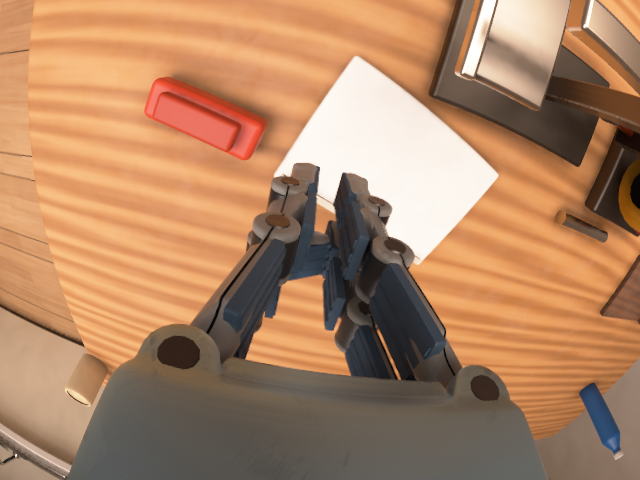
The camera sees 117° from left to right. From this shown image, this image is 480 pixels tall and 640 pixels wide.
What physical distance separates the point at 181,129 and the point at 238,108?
2.41 inches

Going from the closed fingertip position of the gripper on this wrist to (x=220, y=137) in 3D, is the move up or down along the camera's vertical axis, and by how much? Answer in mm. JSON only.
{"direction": "up", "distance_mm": 90}

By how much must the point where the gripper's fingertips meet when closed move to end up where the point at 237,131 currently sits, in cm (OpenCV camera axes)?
(-7.6, -9.5, 12.3)

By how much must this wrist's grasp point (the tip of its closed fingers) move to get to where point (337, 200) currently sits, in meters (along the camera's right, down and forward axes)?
(0.009, -0.014, 0.006)

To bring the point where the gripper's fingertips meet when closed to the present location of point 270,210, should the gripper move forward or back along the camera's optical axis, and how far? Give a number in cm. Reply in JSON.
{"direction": "back", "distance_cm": 3.6}

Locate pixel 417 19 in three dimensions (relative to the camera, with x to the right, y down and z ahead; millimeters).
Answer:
(98, -223, 251)

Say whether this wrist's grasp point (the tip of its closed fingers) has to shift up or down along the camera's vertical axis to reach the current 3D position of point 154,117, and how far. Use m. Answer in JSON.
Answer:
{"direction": "up", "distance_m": 0.113}

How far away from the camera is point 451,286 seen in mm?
430

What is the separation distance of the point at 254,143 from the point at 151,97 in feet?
0.40

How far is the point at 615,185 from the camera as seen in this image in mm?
304

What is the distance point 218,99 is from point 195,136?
0.157 ft

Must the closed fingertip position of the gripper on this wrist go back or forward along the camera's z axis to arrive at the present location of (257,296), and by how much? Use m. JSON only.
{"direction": "back", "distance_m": 0.078}

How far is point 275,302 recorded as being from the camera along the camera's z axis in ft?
0.39

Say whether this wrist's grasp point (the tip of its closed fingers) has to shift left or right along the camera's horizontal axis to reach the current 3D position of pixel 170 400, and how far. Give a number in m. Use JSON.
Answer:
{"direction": "left", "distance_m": 0.022}

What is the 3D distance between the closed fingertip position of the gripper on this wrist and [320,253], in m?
0.01

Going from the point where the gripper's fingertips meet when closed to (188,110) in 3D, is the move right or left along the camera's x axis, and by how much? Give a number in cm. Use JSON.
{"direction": "left", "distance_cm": 12.2}

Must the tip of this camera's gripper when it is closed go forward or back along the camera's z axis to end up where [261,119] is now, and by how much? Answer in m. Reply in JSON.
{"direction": "forward", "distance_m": 0.146}

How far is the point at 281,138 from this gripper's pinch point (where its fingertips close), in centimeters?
20.7

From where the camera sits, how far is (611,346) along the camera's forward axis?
564 mm

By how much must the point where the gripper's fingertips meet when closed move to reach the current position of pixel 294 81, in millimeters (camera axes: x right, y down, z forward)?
(-26, -155, 142)
